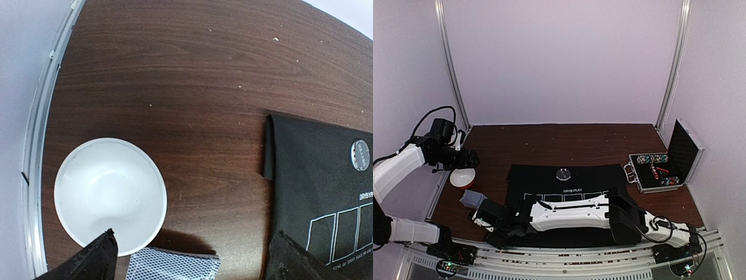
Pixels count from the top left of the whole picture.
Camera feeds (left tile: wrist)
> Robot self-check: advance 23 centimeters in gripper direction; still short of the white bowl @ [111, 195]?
no
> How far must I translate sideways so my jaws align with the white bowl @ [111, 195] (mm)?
Estimate: 97 millimeters left.
